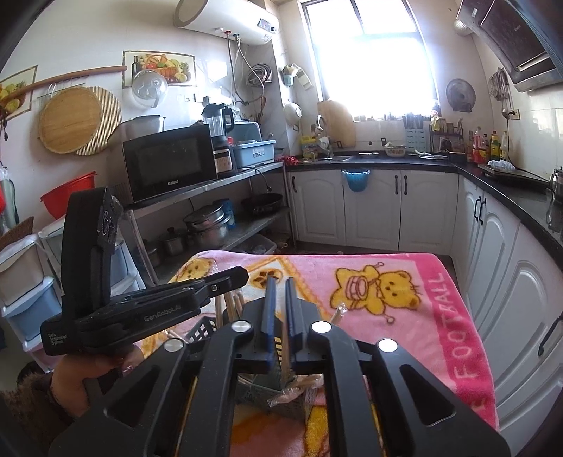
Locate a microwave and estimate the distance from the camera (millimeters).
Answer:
[169, 163], 772 millimeters

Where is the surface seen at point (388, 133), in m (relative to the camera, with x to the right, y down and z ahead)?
(0.950, -0.851, 1.558)

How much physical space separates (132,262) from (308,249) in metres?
1.33

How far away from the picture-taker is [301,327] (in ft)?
0.26

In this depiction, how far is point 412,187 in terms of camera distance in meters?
1.17

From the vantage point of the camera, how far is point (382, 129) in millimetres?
1582

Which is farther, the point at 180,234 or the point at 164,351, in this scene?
the point at 180,234

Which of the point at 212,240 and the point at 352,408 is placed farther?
the point at 212,240

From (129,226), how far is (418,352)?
0.98 m

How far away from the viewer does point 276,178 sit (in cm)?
165.0

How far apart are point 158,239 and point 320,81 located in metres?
1.98

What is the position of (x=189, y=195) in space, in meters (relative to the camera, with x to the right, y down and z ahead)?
(-0.404, -0.158, 0.902)

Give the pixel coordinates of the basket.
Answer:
(202,330)

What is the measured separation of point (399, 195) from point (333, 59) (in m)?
1.52

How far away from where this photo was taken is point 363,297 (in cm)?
43.4

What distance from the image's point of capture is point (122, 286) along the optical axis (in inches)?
27.11

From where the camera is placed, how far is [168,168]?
2.541ft

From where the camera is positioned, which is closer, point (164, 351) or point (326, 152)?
point (164, 351)

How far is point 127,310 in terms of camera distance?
93mm
